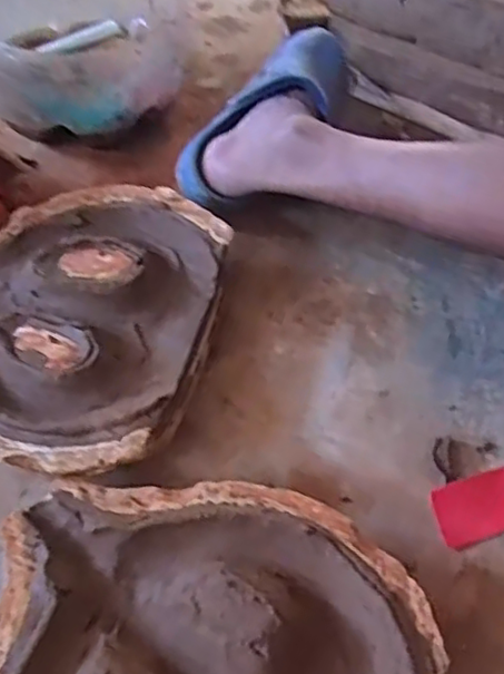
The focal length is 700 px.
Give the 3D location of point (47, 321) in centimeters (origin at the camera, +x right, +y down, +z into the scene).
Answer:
(-16.2, -1.2, 55.7)

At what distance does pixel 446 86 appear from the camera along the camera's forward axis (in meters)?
0.800

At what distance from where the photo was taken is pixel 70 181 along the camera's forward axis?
76.0cm

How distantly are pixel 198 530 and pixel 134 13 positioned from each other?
65.0cm

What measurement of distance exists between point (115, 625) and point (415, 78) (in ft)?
2.208

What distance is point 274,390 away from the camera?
596mm

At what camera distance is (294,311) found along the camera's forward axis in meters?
0.649

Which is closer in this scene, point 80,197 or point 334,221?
point 80,197

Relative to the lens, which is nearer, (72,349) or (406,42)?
(72,349)

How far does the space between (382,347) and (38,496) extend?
31.6cm

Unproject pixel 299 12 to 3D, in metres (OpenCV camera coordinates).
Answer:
(0.060, -0.404, 0.871)

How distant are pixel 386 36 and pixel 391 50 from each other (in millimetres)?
24

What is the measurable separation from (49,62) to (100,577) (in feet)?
1.533

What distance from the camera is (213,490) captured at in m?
0.485

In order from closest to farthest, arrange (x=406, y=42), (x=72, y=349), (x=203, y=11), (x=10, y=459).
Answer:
(x=10, y=459), (x=72, y=349), (x=406, y=42), (x=203, y=11)

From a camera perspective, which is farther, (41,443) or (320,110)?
(320,110)

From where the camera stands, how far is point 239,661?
41.3 centimetres

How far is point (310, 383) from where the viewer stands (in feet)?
1.965

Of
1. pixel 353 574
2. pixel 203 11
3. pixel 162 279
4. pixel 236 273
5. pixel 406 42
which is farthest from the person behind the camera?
pixel 203 11

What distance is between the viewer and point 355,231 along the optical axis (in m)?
0.711

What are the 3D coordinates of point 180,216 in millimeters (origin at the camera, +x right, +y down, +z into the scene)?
(-63, -107, 622)

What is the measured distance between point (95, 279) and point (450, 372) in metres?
0.318

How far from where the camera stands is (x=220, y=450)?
1.832ft
